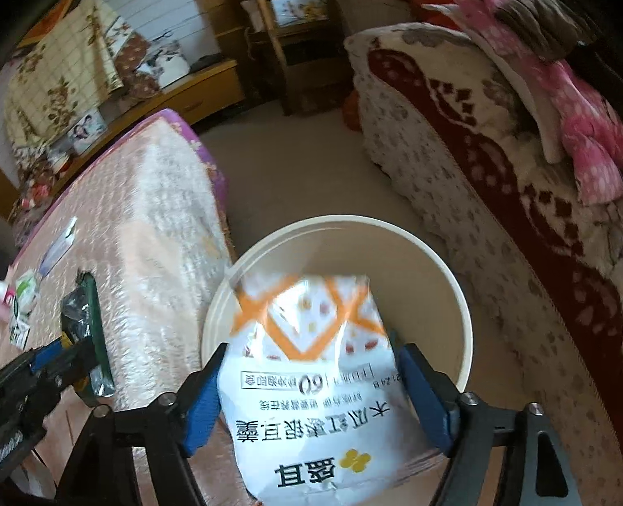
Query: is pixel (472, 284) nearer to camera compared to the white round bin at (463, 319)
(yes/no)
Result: No.
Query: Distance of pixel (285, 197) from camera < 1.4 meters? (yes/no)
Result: Yes.
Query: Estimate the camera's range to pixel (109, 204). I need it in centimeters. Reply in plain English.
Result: In camera coordinates, pixel (109, 204) has a depth of 29 centimeters.
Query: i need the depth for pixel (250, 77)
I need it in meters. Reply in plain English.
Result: Pixel (250, 77) appears at a camera distance of 1.25 meters.
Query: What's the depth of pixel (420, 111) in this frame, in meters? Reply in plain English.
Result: In camera coordinates, pixel (420, 111) has a depth of 0.40 meters.
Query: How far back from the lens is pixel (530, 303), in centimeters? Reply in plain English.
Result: Pixel (530, 303) appears at a camera distance of 30 centimeters.
